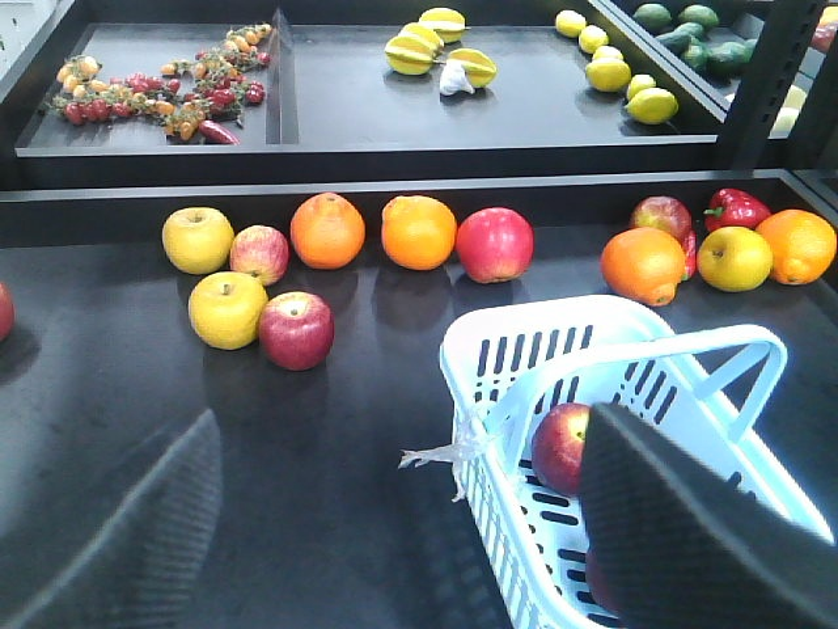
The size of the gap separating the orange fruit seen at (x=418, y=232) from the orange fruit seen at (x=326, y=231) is 19 millimetres.
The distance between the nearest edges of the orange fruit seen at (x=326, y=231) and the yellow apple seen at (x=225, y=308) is 94 millimetres.
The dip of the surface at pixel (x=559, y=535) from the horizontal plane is 2 degrees.
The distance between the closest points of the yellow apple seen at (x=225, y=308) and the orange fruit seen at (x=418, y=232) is 166 millimetres.
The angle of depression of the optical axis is 43 degrees.
